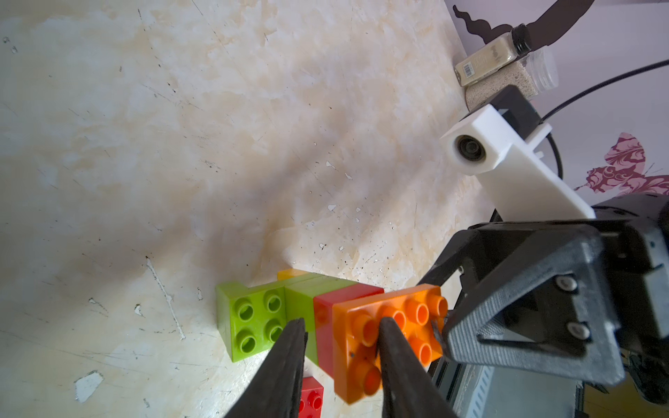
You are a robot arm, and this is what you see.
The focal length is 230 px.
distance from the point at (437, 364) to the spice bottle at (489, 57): 45.7 cm.
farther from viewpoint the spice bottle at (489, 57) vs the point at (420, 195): The spice bottle at (489, 57).
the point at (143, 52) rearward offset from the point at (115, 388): 3.0 cm.
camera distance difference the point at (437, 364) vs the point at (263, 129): 9.0 cm.
